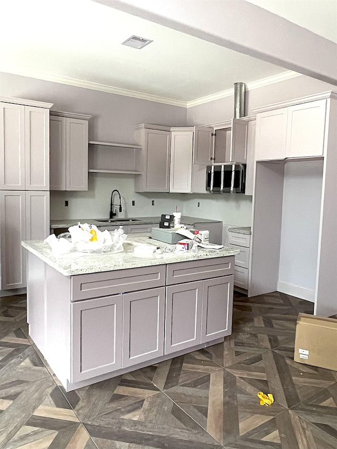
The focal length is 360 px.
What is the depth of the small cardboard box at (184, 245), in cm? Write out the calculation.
Edges: (176, 244), (193, 244)
Physical span ≈ 14.4 cm
Span in the image = 193 - 176 = 17 px
Distance = focal length × physical span / span in the image = 360 × 14.4 / 17 = 304.9 cm
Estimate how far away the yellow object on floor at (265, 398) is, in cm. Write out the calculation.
Edges: (258, 398), (273, 398)
Physical span ≈ 10.6 cm
Span in the image = 273 - 258 = 15 px
Distance = focal length × physical span / span in the image = 360 × 10.6 / 15 = 254.4 cm
